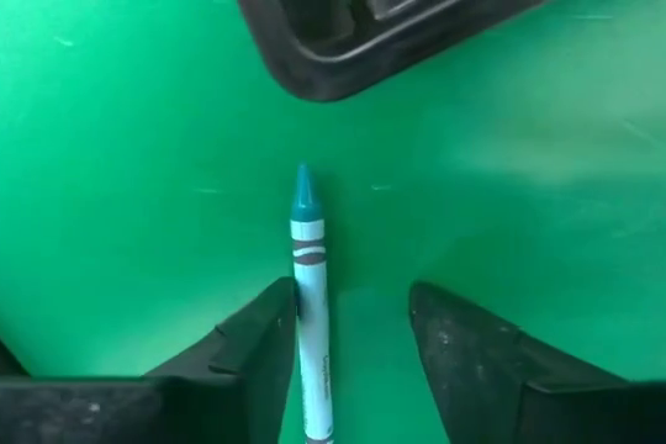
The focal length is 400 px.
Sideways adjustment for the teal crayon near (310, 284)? 1.3 centimetres to the left
